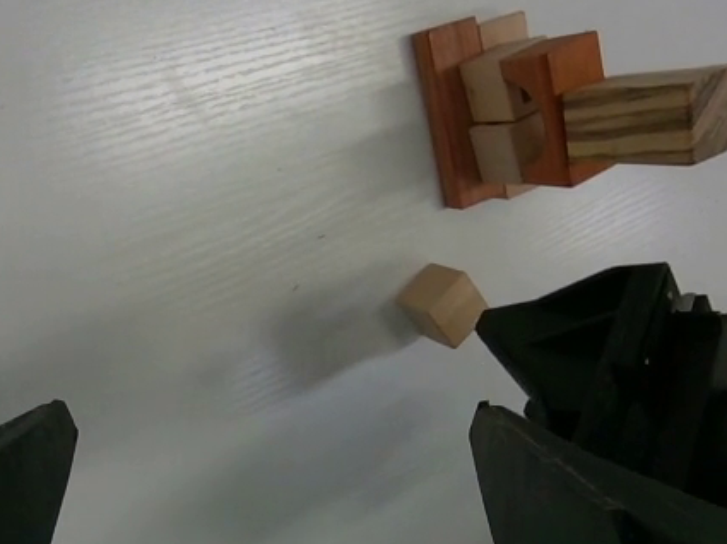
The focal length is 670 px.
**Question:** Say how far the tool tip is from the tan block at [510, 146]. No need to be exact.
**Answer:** 23 cm

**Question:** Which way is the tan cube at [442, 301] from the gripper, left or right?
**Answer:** Right

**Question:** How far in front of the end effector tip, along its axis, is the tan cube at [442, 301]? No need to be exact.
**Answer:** 15 cm

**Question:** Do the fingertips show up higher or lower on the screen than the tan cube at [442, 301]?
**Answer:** Lower

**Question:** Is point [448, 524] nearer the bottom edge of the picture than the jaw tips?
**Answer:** Yes

